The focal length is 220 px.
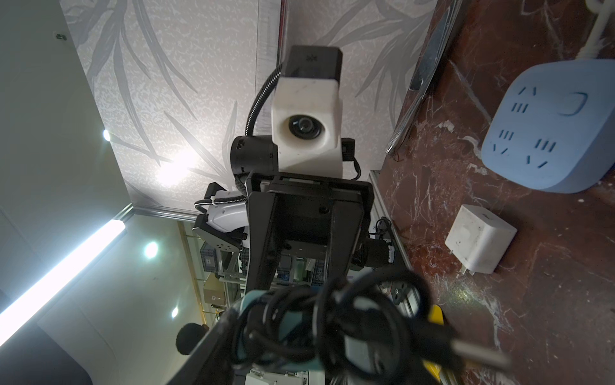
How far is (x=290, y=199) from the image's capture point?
0.511ft

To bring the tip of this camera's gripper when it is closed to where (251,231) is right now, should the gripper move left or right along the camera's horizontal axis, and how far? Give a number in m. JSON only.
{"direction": "left", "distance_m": 0.032}

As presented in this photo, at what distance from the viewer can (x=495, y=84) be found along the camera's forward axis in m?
0.28

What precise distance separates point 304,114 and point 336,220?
2.71 inches

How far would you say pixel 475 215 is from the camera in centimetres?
25.2

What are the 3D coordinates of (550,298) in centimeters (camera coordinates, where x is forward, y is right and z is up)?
(19.6, 22.7, -8.8)

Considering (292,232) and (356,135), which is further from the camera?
(356,135)

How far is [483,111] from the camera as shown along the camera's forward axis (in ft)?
0.97

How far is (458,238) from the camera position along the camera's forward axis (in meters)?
0.27

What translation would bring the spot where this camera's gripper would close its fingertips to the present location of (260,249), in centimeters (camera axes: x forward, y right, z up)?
(3.9, -2.5, 1.9)

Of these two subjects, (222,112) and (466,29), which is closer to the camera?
(466,29)

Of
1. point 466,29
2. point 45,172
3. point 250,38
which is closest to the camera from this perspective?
point 466,29

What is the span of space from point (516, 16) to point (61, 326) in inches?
119.19

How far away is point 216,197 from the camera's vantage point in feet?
1.25

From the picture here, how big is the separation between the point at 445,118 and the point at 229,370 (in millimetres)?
448

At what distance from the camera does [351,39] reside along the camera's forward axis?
569 mm

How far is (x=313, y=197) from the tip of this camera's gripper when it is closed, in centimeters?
7.5

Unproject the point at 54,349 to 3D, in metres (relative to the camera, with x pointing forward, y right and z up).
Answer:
(1.798, -2.047, -1.207)

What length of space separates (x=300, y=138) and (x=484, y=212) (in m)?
0.27

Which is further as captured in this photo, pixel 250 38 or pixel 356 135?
pixel 356 135

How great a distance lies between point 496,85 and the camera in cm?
28.2

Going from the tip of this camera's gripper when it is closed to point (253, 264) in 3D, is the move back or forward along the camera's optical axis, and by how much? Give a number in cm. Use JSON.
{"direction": "forward", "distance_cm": 3.4}

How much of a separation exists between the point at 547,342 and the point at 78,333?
120.12 inches

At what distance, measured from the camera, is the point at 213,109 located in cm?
68.8

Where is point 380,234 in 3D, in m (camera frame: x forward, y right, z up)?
(0.555, 0.205, -0.096)

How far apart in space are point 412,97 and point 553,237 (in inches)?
15.53

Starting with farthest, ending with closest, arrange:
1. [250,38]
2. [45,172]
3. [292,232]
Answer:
1. [45,172]
2. [250,38]
3. [292,232]
